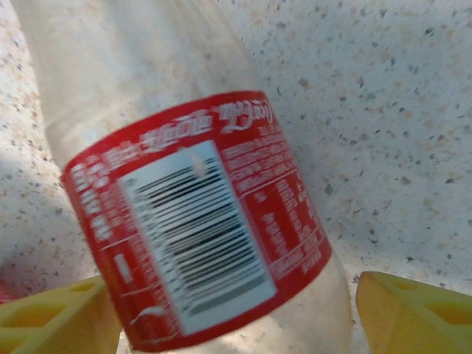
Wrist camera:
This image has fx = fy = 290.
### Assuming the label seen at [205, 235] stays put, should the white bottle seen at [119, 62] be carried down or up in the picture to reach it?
Down.

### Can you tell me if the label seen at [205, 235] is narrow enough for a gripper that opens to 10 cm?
Yep.

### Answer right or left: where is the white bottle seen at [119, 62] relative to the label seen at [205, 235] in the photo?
Left.

